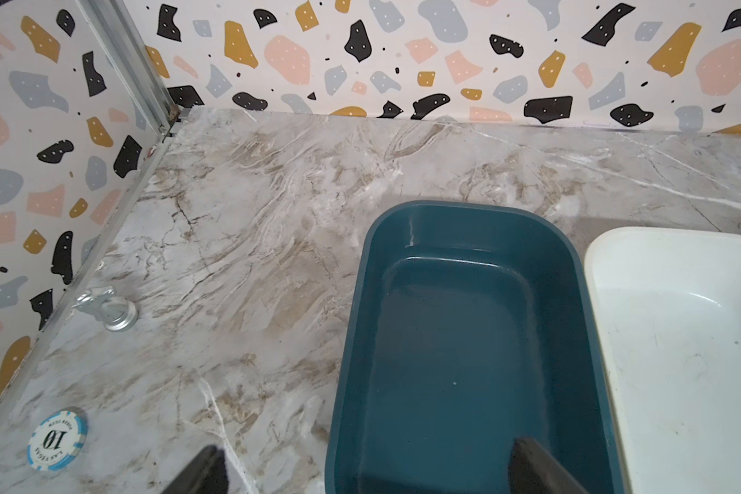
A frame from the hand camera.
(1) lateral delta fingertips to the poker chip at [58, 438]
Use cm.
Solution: The lateral move that lines the hand up with the poker chip at [58, 438] is 23.4cm to the left.
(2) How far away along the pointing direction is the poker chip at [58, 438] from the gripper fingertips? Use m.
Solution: The approach depth from the fingertips to the poker chip at [58, 438] is about 0.131m.
